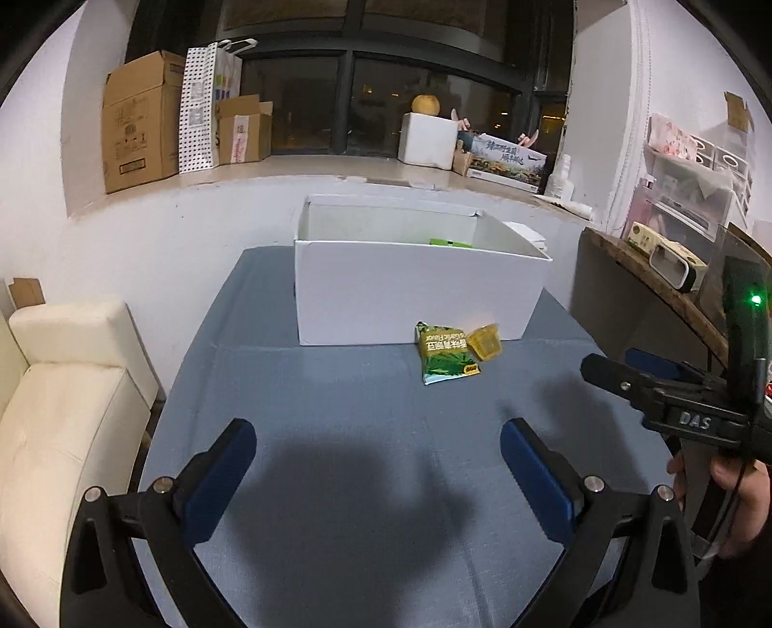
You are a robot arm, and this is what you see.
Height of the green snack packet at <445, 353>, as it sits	1.3in
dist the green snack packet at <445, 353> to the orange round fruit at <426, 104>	35.0in
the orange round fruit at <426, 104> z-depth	29.3in
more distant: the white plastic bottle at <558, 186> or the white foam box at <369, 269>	The white plastic bottle
